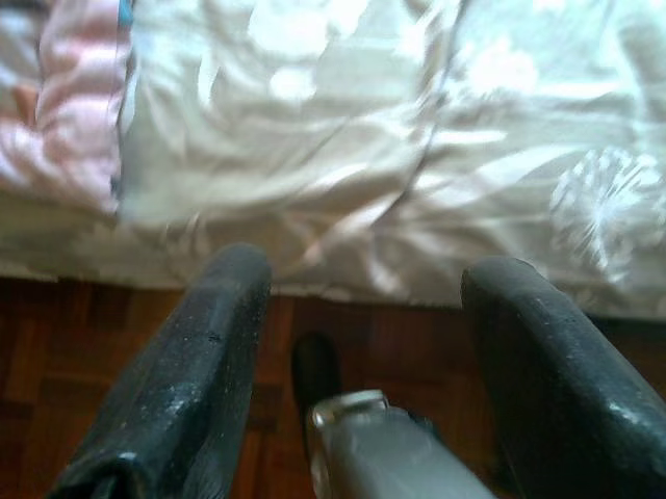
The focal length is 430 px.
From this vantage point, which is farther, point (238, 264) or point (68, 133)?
point (68, 133)

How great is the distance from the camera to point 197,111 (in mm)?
249

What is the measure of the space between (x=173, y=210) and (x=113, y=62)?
0.094 m

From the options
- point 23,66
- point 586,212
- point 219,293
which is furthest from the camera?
point 586,212

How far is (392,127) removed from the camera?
25.4 centimetres

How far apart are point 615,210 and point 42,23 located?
359 mm

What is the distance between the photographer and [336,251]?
266 millimetres

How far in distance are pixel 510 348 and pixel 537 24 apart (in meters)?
0.274

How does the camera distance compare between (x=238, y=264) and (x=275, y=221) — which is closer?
(x=238, y=264)

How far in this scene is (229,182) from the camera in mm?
249

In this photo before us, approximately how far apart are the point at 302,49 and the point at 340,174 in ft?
0.263

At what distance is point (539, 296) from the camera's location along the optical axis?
74 millimetres

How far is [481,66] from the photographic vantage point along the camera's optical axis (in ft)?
0.864

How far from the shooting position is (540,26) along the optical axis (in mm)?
270

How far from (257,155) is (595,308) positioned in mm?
255

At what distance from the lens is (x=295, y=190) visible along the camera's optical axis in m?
0.249

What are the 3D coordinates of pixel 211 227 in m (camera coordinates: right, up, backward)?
(-0.077, 0.013, -0.258)

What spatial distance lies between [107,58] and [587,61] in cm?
30.0

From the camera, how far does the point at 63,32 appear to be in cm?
23.4

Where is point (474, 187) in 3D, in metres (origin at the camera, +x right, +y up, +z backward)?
(0.086, 0.038, -0.258)

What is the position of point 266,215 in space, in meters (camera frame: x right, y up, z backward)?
(-0.042, 0.020, -0.254)

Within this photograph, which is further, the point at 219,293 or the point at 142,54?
the point at 142,54

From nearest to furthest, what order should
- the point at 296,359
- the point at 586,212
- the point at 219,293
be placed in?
1. the point at 219,293
2. the point at 586,212
3. the point at 296,359
